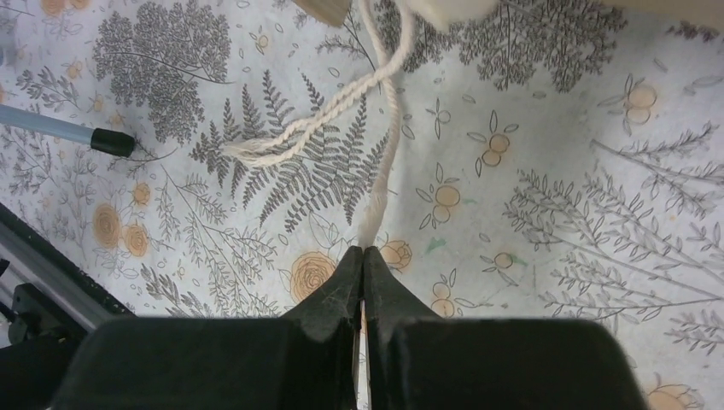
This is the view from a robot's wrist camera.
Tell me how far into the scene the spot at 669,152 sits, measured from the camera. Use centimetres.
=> 15.6 centimetres
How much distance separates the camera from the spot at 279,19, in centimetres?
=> 23.3 centimetres
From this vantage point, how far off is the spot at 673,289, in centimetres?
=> 15.8 centimetres
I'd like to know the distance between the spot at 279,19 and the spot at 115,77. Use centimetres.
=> 16.8 centimetres
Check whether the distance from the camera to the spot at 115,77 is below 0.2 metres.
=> no
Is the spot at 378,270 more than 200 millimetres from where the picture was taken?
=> no
